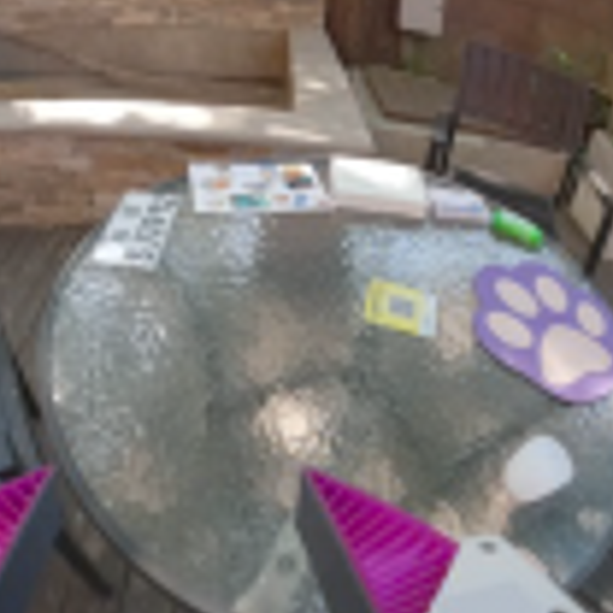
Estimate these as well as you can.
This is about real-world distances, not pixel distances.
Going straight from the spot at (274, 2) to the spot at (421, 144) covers 55.3 inches.
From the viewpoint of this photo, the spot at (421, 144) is 98.6 inches away.
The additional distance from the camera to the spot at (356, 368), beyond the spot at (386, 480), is 3.9 inches.
